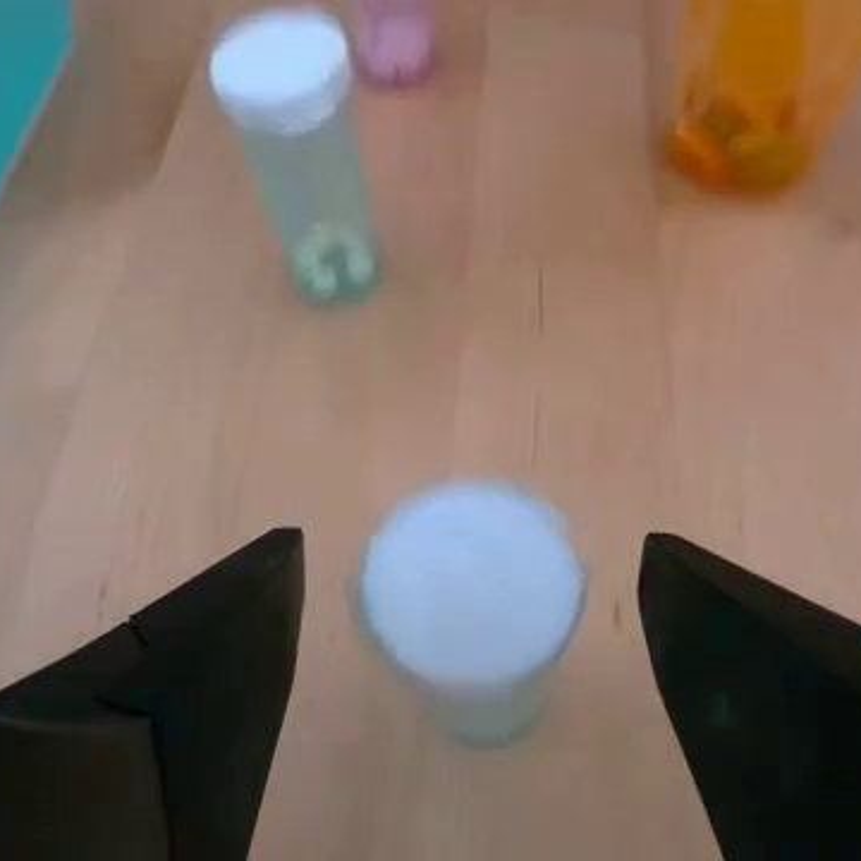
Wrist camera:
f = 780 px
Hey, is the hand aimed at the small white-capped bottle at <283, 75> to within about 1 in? no
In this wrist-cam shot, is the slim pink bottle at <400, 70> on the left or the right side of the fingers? left
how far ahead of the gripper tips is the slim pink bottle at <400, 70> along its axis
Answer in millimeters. 154 mm
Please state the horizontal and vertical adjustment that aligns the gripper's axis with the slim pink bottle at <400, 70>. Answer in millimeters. 12 mm to the left, 80 mm up
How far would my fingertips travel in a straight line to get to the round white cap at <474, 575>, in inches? 0.7 in
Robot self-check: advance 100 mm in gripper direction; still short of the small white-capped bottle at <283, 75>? no
